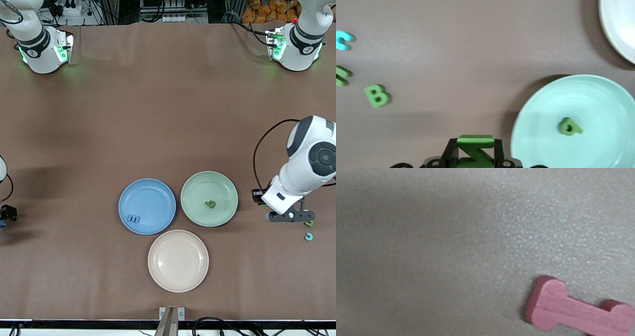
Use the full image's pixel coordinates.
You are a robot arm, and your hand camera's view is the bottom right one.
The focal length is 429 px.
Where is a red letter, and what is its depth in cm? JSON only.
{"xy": [580, 313], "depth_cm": 13.9}
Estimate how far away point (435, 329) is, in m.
0.143
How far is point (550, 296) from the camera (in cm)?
13.8
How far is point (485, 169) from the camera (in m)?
0.140
